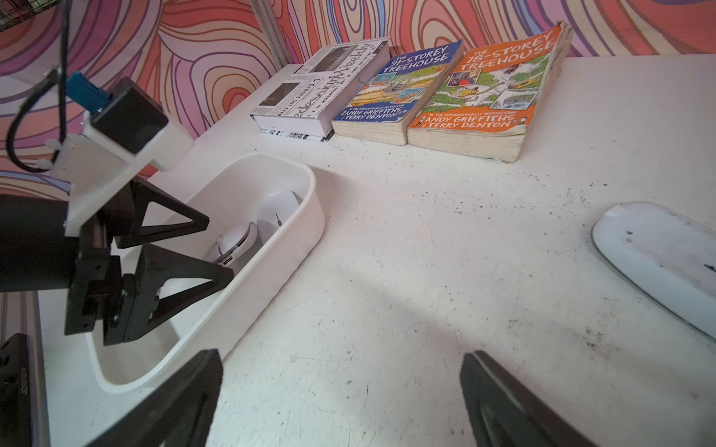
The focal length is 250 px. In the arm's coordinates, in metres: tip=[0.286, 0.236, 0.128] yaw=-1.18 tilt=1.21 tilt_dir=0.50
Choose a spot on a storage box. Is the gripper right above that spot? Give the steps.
Storage box: pixel (278, 263)
Where the gripper would land: (391, 412)
Gap right in the image ≈ -0.094 m
Gap up in the image ≈ 0.111 m
Image right, in the arm's axes = (cos(yaw), sin(yaw)) = (cos(-1.18), sin(-1.18)) = (0.381, -0.925)
Image up, in the arm's axes = (-sin(yaw), cos(yaw)) = (0.925, 0.381)
Move = gap right * image right + gap up * image up = -0.094 * (0.381, -0.925) + 0.111 * (0.925, 0.381) = (0.067, 0.129) m
New position = tip + move = (0.286, 0.236) + (0.067, 0.129) = (0.353, 0.365) m
Length of the move = sqrt(0.067^2 + 0.129^2) = 0.145 m
Lined up (within 0.02 m)? 0.145 >= 0.02, so no
